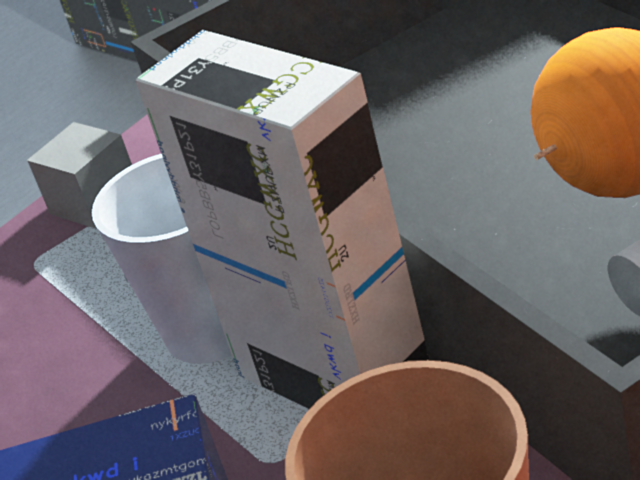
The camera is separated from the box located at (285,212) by 55 cm.
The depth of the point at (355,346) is 58 cm.
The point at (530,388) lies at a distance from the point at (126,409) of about 20 cm.
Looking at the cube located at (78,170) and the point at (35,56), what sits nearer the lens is the cube located at (78,170).
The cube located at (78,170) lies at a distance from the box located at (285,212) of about 24 cm.
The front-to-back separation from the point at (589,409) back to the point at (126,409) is 14 cm.
